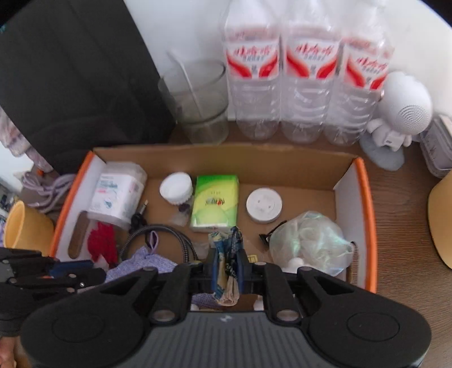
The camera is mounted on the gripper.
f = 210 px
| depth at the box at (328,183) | 225 millimetres |
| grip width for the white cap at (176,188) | 41 millimetres |
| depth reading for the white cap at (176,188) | 254 millimetres |
